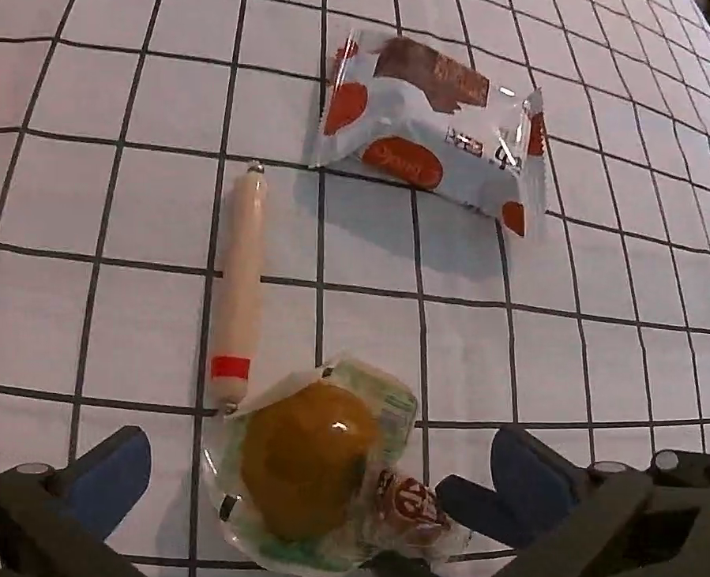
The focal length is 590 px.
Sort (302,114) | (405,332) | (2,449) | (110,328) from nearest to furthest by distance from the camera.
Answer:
(2,449), (110,328), (405,332), (302,114)

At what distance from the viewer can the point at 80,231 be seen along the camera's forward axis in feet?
0.587

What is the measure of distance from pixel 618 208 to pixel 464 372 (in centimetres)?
13.1

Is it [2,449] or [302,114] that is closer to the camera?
[2,449]

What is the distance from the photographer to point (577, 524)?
7.4 cm

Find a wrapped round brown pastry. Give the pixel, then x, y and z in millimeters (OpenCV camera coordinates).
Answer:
[308, 468], at (-11, 45, 143)

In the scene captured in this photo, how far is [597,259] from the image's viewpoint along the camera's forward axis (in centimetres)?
25.2

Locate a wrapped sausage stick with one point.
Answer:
(242,280)

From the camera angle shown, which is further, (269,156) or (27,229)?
(269,156)

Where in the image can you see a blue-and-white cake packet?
[430, 133]

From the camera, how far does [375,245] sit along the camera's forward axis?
0.704 feet

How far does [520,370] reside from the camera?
8.51 inches

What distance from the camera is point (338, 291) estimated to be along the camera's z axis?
0.664ft

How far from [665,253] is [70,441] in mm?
276

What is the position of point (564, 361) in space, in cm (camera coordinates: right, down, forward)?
(8.4, 2.9, 22.5)

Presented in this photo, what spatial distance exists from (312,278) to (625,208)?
0.170m

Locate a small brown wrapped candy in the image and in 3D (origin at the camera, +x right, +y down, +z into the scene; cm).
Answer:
(411, 504), at (1.6, 6.0, 15.6)

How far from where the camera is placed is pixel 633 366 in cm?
23.8

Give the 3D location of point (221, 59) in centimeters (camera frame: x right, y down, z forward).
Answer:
(-5.3, -9.3, 22.3)

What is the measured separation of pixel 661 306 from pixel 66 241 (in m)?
0.255

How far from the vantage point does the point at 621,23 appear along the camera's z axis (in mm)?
349
